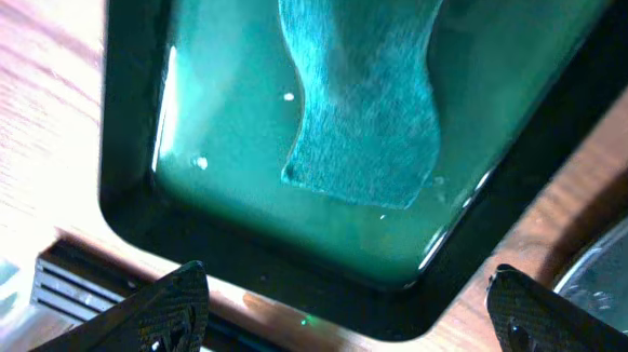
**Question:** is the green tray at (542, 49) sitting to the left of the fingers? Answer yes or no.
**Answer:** No

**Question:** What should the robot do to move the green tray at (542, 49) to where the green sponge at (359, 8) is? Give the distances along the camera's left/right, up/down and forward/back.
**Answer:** Left 8.1 centimetres, up 0.8 centimetres, back 2.2 centimetres

